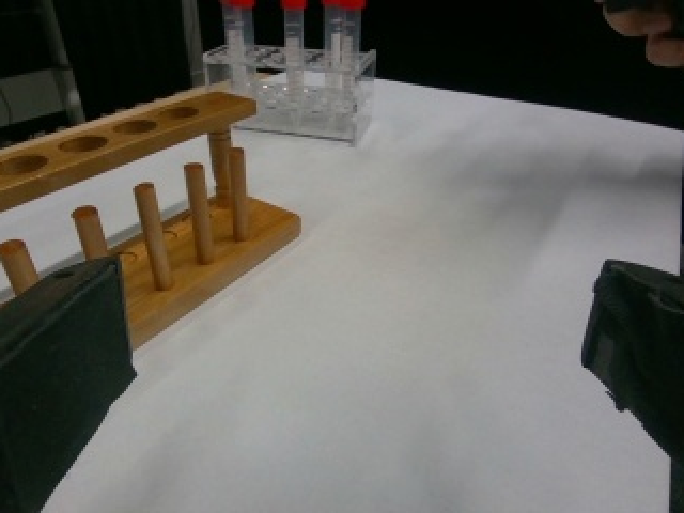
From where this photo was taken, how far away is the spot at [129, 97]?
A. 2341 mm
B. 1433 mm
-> A
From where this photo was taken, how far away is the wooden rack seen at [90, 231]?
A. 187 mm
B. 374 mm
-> A
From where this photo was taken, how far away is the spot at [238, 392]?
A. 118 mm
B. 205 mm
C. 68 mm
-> B
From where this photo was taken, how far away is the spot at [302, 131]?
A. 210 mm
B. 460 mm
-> B
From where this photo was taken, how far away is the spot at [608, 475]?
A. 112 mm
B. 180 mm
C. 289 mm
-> B
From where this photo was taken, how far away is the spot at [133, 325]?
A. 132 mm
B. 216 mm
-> B
